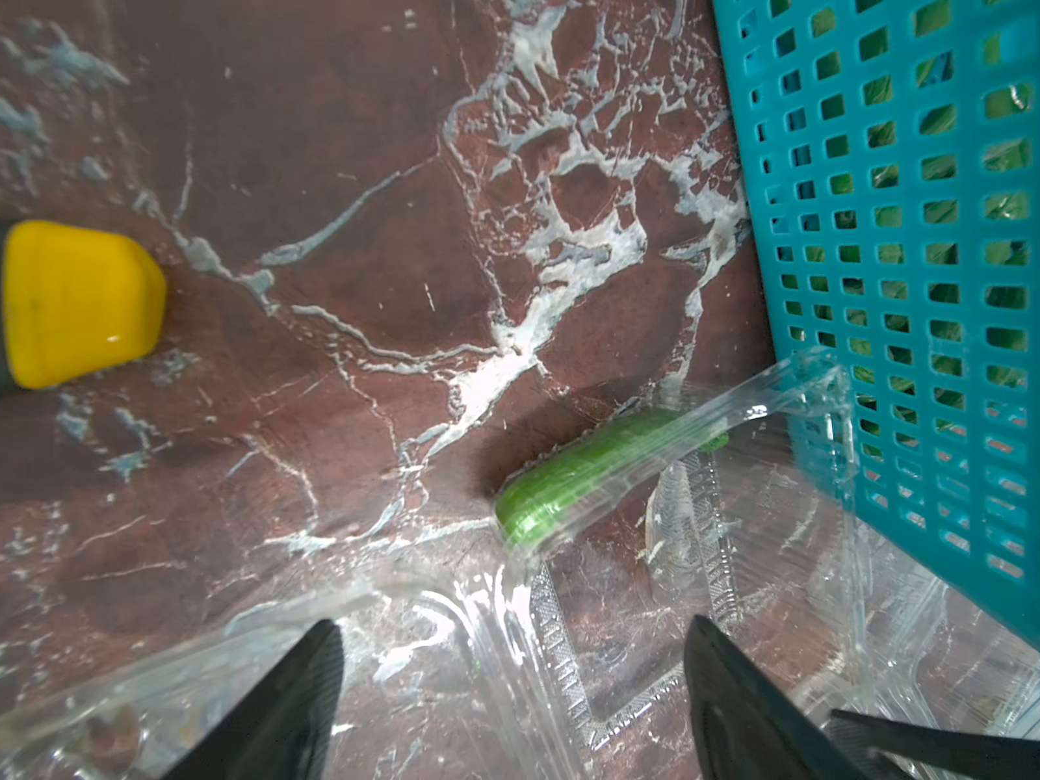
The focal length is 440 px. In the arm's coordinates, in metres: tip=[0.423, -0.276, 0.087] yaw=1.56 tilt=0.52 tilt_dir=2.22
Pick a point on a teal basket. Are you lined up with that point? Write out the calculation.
Teal basket: at (935, 128)
Going straight down, the gripper lands at: (435, 514)
Offset right in the image ≈ 0.120 m
Offset up in the image ≈ 0.111 m
Image right, in the arm's axes = (cos(yaw), sin(yaw)) = (cos(1.56), sin(1.56)) = (0.011, 1.000)
Image up, in the arm's axes = (-sin(yaw), cos(yaw)) = (-1.000, 0.011)
Move = offset right × image right + offset up × image up = 0.120 × (0.011, 1.000) + 0.111 × (-1.000, 0.011) = (-0.110, 0.121) m
Goal = tip + move = (0.423, -0.276) + (-0.110, 0.121) = (0.313, -0.155) m
Length of the move = √((-0.110)² + 0.121²) = 0.164 m
Lined up (within 0.02 m)? 0.164 ≥ 0.02, so no
